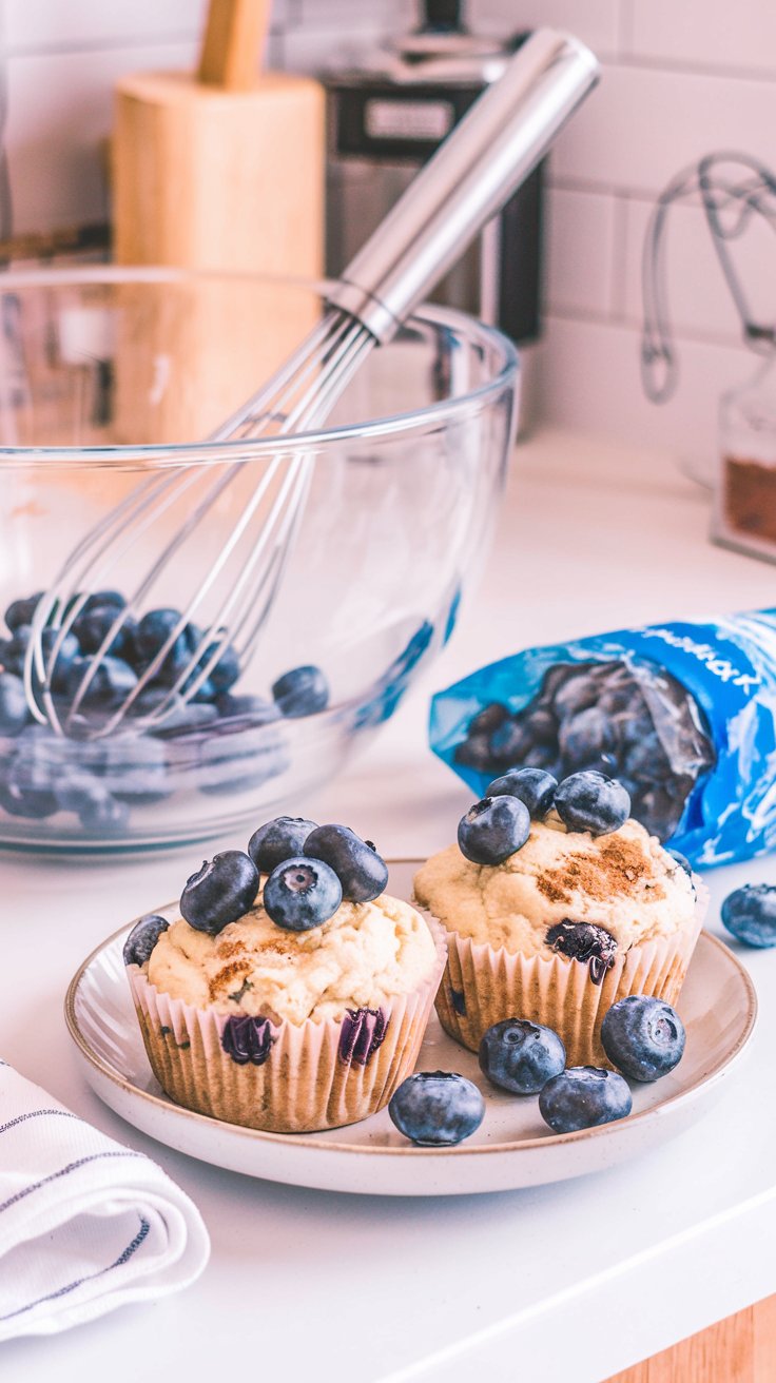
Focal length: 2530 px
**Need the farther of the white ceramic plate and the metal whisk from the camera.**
metal whisk

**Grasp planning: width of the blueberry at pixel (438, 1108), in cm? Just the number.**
2.1

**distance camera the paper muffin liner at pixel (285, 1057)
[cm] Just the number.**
55.6

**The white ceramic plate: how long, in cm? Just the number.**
13.6

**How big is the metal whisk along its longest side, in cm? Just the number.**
25.4

